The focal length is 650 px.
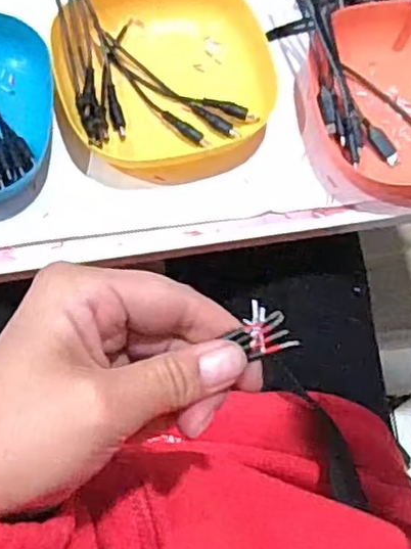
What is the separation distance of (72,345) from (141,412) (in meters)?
0.032

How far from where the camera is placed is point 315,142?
45.3 centimetres

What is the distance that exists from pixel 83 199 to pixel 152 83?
96mm

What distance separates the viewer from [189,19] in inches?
18.66

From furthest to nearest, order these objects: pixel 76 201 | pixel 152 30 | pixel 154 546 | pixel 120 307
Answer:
pixel 152 30, pixel 76 201, pixel 154 546, pixel 120 307

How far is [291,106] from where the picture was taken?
465 mm

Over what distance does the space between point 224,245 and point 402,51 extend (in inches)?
7.61

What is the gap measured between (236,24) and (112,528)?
0.345 metres

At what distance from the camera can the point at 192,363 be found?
224 mm

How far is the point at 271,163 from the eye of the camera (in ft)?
1.473

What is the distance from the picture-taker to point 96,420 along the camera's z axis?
0.640 feet

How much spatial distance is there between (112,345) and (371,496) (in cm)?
25.0

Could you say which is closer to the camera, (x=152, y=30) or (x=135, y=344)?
(x=135, y=344)

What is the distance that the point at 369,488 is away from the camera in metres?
0.407

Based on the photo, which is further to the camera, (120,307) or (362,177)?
(362,177)

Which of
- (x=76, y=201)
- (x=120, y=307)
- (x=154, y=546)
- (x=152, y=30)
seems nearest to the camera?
(x=120, y=307)

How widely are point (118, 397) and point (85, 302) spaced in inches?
1.34

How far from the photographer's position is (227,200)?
1.414 ft

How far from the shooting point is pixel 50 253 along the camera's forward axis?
39.6 cm

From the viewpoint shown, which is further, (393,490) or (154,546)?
(393,490)

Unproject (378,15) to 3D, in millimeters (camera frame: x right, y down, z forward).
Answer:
(116, -175, 482)

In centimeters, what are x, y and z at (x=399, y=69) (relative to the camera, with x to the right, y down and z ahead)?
(13.1, -13.9, 48.3)

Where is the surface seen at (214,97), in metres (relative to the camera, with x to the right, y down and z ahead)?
(0.004, -0.117, 0.451)
